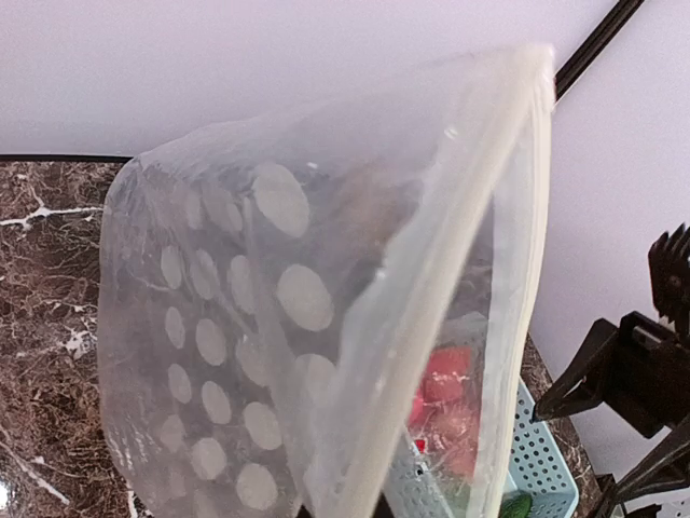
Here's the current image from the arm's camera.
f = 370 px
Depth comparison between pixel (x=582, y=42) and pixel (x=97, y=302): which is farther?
pixel (x=582, y=42)

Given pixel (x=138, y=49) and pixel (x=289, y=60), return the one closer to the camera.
pixel (x=138, y=49)

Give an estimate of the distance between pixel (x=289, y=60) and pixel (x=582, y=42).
~60.5 cm

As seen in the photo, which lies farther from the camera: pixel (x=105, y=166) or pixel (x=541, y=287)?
pixel (x=541, y=287)

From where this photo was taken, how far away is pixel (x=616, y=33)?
~49.7 cm

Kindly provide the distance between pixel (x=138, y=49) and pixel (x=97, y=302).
~28.5 cm

